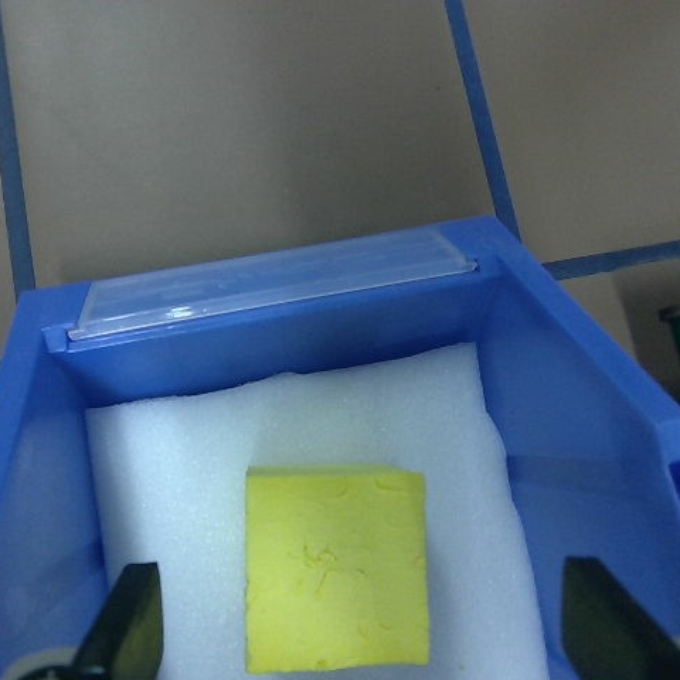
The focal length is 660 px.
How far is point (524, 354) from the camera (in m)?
0.246
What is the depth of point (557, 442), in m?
0.234
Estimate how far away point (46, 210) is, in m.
0.317
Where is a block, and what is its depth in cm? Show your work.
Pixel: (337, 565)
Opposite edges: (245, 570), (425, 566)
Apparent size = √((425 − 245)² + (570 − 566)²) = 180 px
Physical size ≈ 5.8 cm
Depth = focal length × physical size / apparent size = 660 × 5.8 / 180 = 21.3 cm
